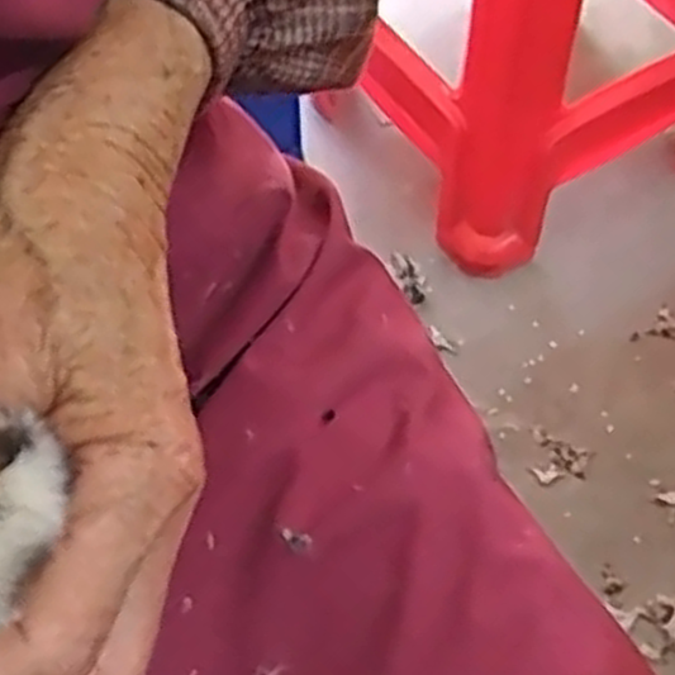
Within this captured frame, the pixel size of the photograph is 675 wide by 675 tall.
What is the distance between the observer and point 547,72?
982 mm

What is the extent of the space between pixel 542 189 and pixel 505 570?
844mm

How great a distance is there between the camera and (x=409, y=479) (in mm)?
312

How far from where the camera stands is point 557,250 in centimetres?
113.9

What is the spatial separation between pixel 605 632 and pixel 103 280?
19.4cm

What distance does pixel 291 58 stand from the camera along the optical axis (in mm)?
300

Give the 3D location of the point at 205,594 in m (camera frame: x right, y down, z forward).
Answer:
(-0.039, 0.077, 0.293)

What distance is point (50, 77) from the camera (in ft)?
0.78

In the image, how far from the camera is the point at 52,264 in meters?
0.21

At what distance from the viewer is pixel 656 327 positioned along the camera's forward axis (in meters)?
1.10

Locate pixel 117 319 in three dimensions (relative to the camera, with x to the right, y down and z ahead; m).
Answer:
(-0.047, -0.003, 0.215)

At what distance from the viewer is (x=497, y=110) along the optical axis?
1.03 meters

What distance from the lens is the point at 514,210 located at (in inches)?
43.20

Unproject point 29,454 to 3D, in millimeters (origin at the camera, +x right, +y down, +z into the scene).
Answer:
(-58, 22, 189)
